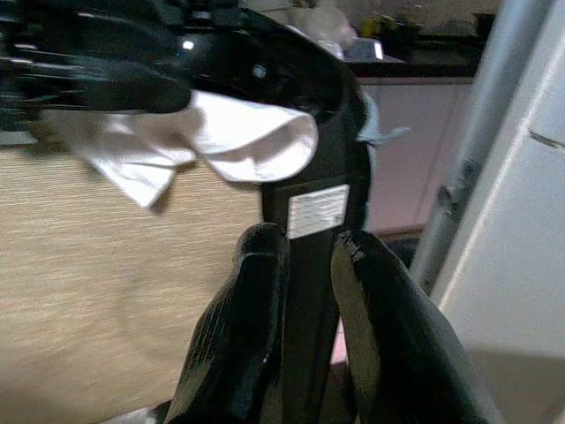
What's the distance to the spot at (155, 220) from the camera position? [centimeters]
25.9 centimeters.

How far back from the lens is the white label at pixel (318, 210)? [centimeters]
31.7 centimeters.

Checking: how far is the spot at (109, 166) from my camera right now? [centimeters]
22.5 centimeters.

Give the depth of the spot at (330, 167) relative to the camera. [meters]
0.302 meters.

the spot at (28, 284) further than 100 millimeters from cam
Yes.

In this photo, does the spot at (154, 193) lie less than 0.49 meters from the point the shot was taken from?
Yes.

